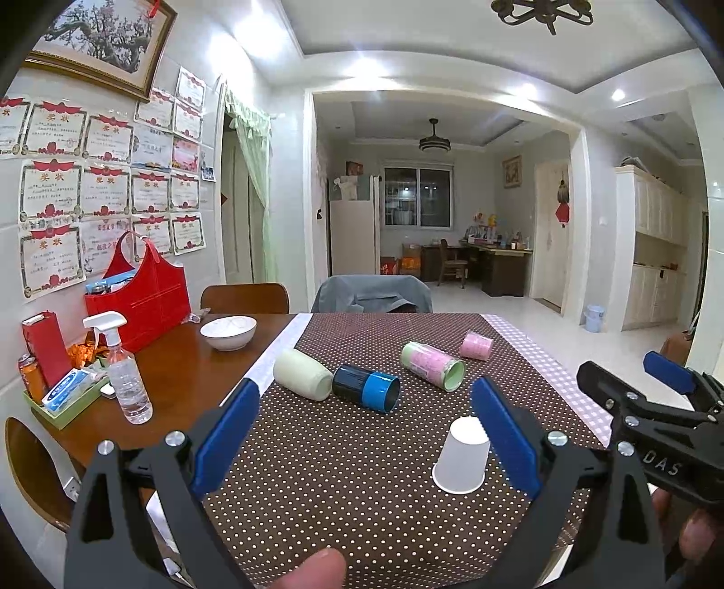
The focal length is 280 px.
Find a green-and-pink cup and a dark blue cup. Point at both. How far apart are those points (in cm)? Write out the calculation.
Green-and-pink cup: pixel (432, 365), depth ≈ 51.6 cm
Dark blue cup: pixel (365, 388), depth ≈ 44.9 cm
Offset across the image ≈ 13.1 cm
Depth offset = 51.6 - 44.9 = 6.7 cm
Straight-line distance = √(offset across the image² + depth offset²) = √(13.1² + 6.7²) = 14.7 cm
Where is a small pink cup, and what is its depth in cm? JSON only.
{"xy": [476, 345], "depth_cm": 60.7}
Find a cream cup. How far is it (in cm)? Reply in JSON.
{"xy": [302, 374], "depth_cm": 47.8}
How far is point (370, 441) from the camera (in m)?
0.388
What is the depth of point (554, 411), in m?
0.399
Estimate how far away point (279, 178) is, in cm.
231.6
